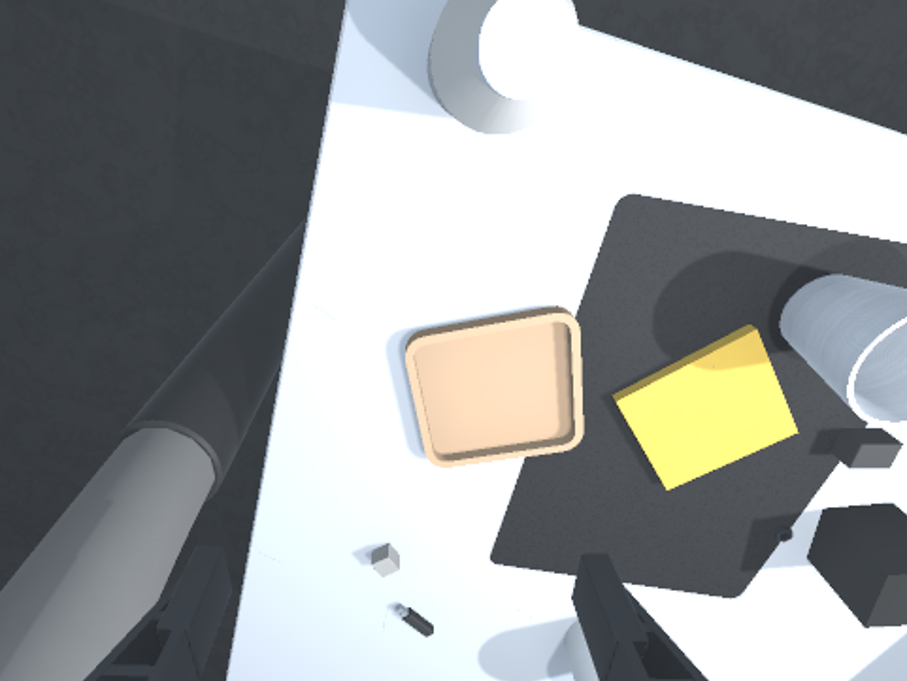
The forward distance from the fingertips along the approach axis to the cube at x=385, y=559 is 26.6cm.
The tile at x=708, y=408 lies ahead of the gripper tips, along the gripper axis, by 26.6cm.
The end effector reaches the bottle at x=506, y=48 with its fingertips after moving 3.1cm to the right, 11.7cm up and 10.8cm forward.
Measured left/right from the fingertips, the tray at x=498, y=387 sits 7.3cm to the right.
